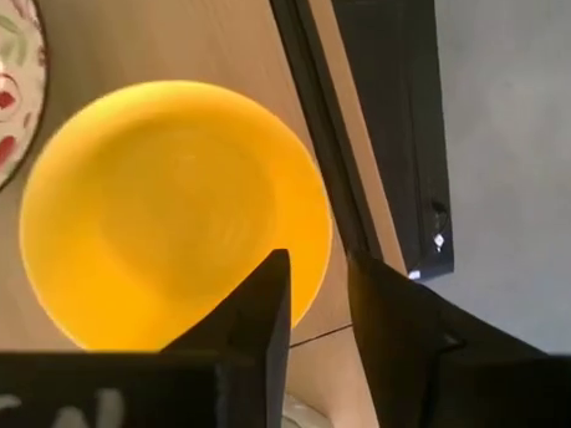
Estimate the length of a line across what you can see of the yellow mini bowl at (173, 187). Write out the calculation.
True size ≈ 13.1 cm
Edges: (21, 240), (323, 185)
Size in pixels = √((323 - 21)² + (240 - 185)²) = 307 px
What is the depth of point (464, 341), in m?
0.061
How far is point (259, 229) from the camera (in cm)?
21.7
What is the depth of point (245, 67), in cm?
21.0
